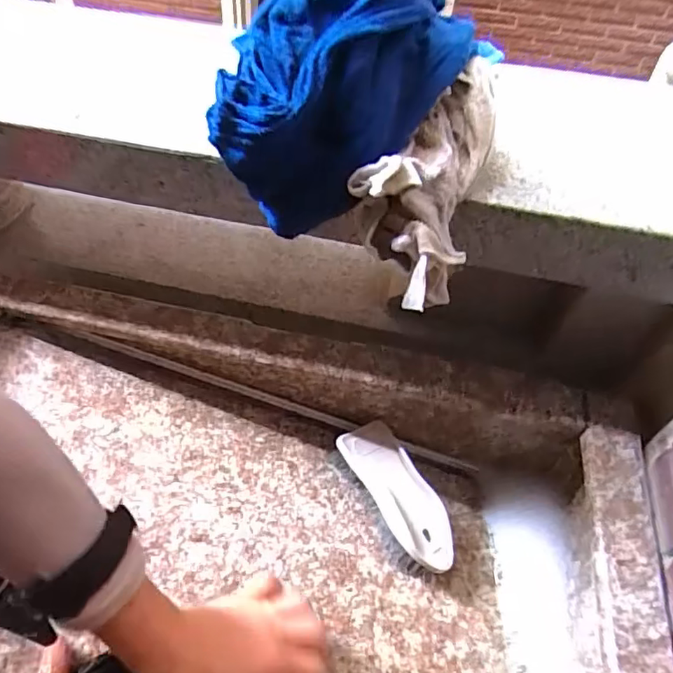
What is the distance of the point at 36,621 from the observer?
309 mm

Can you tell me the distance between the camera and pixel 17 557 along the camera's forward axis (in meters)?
0.27

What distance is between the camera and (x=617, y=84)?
19.49 inches

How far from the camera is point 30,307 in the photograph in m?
0.49

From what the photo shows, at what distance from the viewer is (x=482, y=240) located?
386mm

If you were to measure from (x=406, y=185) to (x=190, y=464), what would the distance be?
30.9cm

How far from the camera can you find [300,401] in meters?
0.54

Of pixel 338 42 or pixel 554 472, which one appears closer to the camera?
pixel 338 42

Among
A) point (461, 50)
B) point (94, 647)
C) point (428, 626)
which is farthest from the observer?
point (428, 626)

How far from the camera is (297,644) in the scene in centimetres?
36.7

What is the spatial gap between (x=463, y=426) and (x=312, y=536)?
0.16m

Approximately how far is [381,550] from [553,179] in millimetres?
385

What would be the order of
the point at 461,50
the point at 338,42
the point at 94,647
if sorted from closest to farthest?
the point at 338,42
the point at 461,50
the point at 94,647

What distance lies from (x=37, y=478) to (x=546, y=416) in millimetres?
375

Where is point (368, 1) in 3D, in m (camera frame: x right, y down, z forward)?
(0.016, -0.183, 0.308)

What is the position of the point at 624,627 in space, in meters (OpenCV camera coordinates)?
(0.181, 0.185, 0.365)

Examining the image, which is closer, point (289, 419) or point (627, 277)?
point (627, 277)

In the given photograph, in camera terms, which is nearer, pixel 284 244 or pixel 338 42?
pixel 338 42

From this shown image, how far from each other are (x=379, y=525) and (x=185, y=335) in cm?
24.4

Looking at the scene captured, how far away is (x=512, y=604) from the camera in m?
0.49

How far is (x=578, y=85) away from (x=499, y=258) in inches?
8.21

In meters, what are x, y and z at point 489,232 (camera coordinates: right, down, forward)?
(0.100, -0.069, 0.381)

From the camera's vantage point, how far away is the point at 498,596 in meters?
0.50
